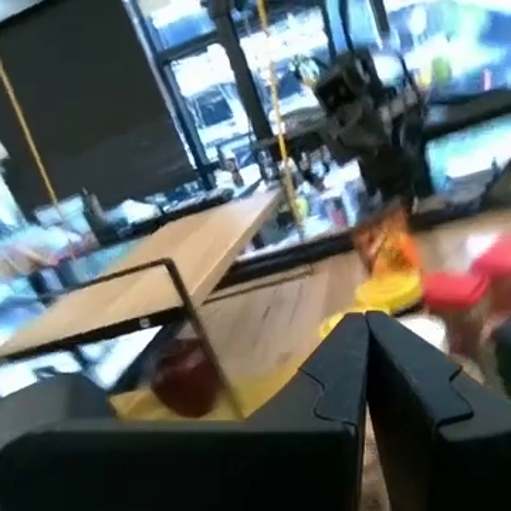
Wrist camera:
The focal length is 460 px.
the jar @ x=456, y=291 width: 4 centimeters
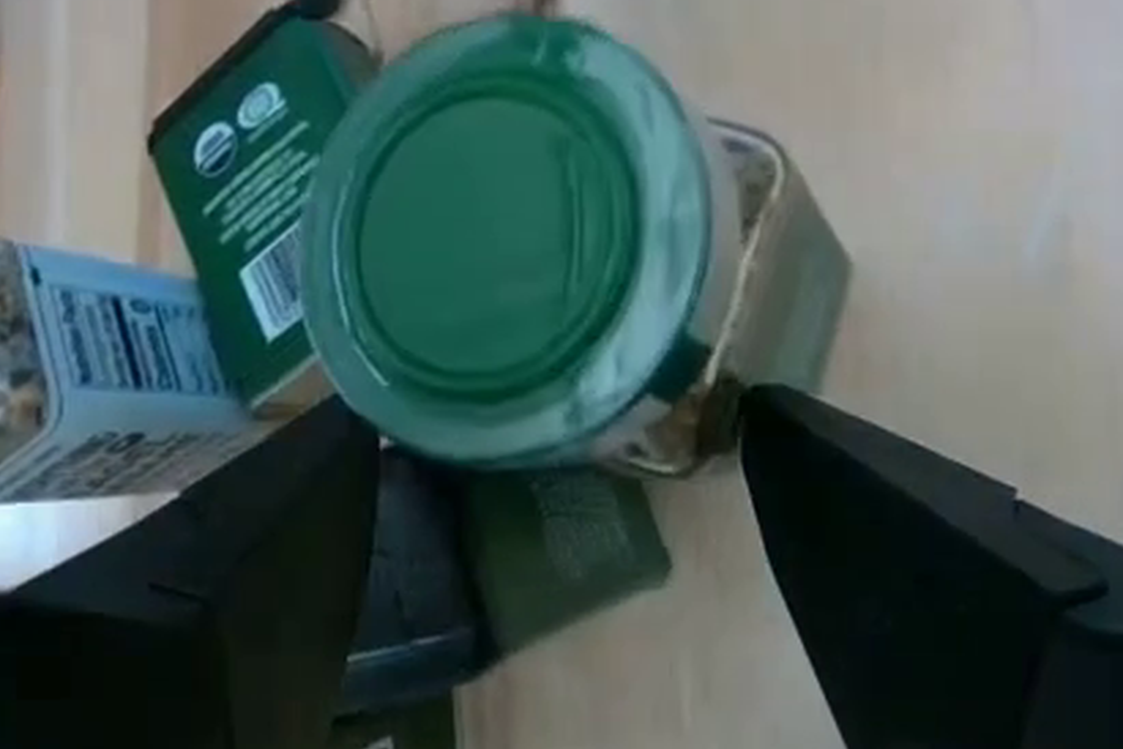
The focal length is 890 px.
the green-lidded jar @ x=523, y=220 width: 4 centimeters
